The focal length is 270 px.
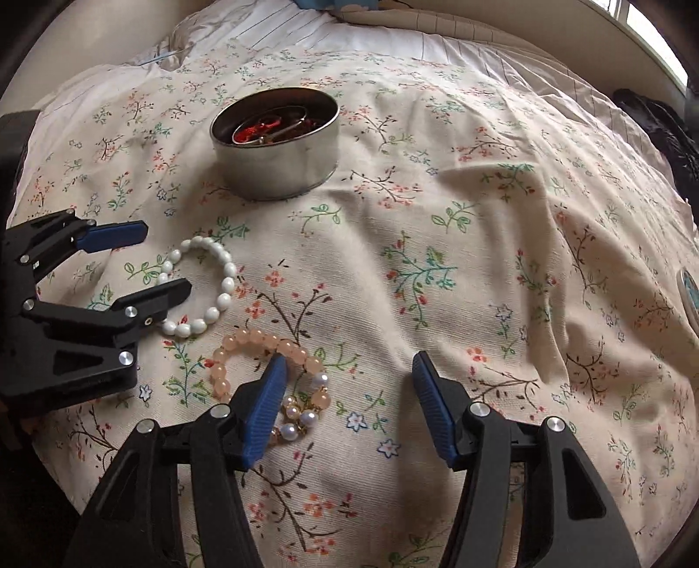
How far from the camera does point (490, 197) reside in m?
0.165

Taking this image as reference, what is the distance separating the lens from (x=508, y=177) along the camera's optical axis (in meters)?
0.156

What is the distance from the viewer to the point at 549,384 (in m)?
0.111

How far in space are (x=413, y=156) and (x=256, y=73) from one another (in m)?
0.344

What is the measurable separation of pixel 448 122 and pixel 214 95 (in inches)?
12.20

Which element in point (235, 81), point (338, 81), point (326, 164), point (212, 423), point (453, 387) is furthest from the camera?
point (235, 81)

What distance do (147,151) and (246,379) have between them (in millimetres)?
276

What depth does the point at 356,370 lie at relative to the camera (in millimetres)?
119

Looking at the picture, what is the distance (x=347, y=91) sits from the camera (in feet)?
0.792

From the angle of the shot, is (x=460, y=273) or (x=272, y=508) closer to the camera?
(x=272, y=508)

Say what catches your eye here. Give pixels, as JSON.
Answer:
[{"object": "peach bead bracelet", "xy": [267, 362]}]

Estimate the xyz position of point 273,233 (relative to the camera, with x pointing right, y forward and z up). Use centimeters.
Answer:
(-4.8, 15.9, 3.7)

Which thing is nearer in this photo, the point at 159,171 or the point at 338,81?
the point at 159,171

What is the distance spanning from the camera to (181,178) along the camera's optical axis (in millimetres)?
178

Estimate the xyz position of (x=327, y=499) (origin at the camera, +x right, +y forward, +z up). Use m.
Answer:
(-0.009, 0.081, -0.079)

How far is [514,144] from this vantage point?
0.178 meters

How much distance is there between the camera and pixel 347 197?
0.174 meters

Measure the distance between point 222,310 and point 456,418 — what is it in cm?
12.4
